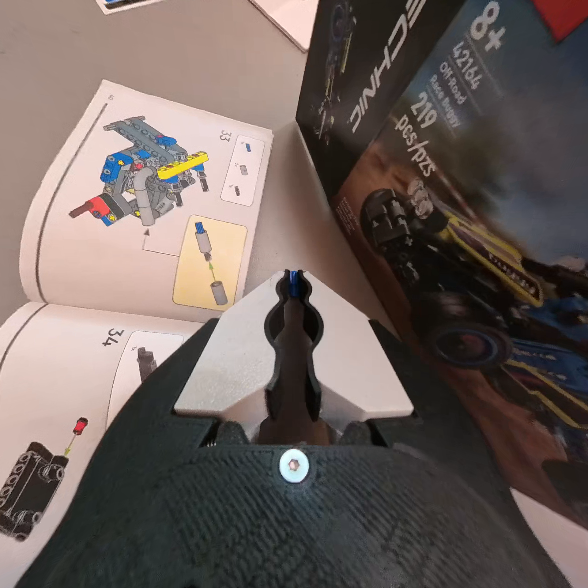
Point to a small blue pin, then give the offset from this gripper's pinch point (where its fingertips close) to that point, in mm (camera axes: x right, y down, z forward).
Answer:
(293,284), offset (0, 10, -24)

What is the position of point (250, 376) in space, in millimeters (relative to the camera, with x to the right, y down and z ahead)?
(-13, 24, 72)

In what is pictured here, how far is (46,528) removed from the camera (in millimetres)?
108

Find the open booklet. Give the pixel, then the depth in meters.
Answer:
[143, 191], 0.129 meters

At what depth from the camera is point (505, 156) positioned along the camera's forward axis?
7.0 cm

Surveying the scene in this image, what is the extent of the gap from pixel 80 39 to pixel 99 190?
113 millimetres

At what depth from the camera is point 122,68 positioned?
0.506 feet

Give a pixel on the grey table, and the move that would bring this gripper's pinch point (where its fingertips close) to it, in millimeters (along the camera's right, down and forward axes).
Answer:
(280, 63), offset (-10, -152, 26)

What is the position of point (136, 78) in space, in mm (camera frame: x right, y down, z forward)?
(-99, -136, 155)

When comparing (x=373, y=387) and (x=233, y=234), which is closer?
(x=373, y=387)

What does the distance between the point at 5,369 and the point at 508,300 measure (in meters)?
0.203

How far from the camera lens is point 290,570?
0.038 m

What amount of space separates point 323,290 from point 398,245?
4.7 centimetres

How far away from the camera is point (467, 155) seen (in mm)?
79

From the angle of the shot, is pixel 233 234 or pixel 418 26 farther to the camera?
pixel 233 234

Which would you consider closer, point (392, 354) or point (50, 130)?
point (392, 354)

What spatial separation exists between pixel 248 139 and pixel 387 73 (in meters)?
0.095

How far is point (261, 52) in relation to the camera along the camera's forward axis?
0.177 metres

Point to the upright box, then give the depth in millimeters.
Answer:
(445, 191), 90 millimeters

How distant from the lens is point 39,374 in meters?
0.108

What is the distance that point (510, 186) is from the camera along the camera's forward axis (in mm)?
72
